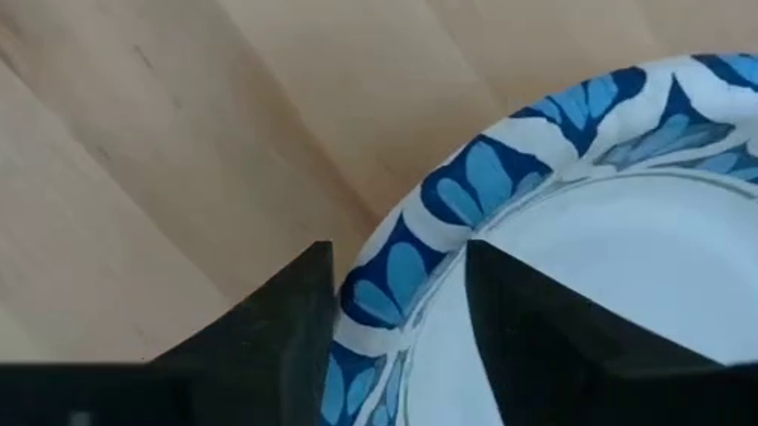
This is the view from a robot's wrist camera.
In the wrist camera image, what side-to-side and up-down translation aligns the tool tip with the glossy round blue-patterned plate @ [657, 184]?
[a] right: 7 centimeters, up: 1 centimeter
[b] left: 7 centimeters, up: 1 centimeter
[a] right: 7 centimeters, up: 1 centimeter
Compute the distance along the gripper's forward axis from the finger tips to the glossy round blue-patterned plate.
[a] 5 centimeters
[b] 10 centimeters
[c] 20 centimeters
[d] 3 centimeters
[d] 3 centimeters
